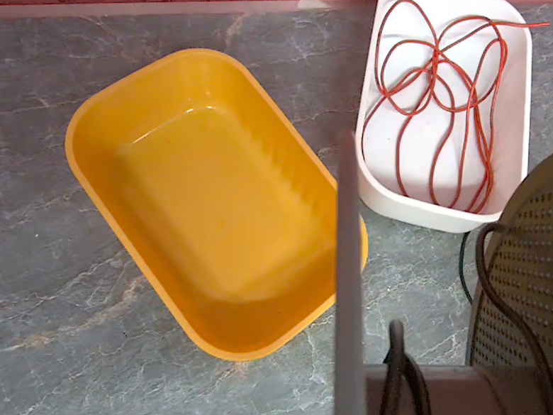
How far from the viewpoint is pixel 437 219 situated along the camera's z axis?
419mm

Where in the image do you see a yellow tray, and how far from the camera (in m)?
(215, 206), 0.462 m

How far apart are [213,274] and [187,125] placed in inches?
5.56

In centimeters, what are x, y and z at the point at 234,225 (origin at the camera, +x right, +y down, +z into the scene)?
(-3.6, 1.7, 45.7)

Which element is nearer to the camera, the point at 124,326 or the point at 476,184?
the point at 124,326

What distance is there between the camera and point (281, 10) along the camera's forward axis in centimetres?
55.5

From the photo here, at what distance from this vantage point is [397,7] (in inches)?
19.74

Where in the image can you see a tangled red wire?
[437,80]

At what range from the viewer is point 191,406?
0.398 m

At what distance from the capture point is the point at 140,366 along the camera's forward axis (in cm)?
40.9

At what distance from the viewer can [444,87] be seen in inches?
20.71

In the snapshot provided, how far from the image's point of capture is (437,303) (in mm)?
438

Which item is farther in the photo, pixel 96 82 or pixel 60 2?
pixel 60 2

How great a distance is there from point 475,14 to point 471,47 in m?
0.032

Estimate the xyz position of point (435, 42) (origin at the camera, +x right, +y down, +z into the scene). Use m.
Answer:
(0.178, -0.169, 0.530)

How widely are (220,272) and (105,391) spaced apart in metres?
0.128

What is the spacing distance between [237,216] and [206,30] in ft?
0.654

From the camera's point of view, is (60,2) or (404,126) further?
(60,2)

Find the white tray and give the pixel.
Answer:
(442, 216)

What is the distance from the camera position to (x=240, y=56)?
1.736 feet
